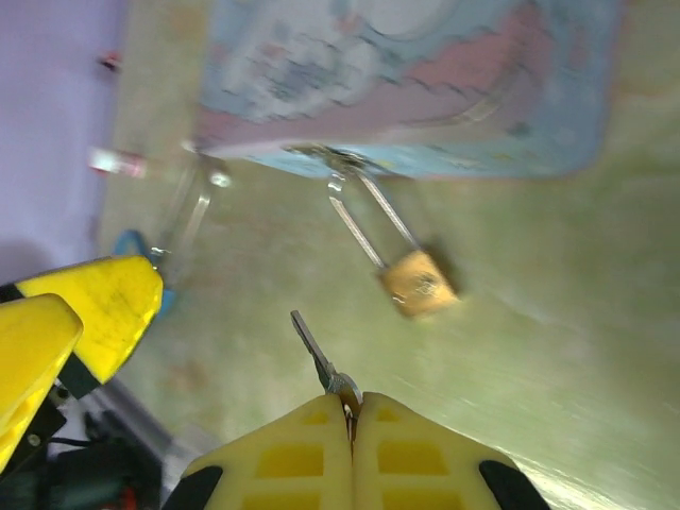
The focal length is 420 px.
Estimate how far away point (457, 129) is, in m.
0.101
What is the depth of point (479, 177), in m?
0.177
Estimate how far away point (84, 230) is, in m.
0.677
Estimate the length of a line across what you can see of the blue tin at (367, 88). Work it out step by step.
Real size ≈ 18.0 cm
Opposite edges: (201, 88), (608, 88)
Size in pixels = 608 − 201 = 407 px
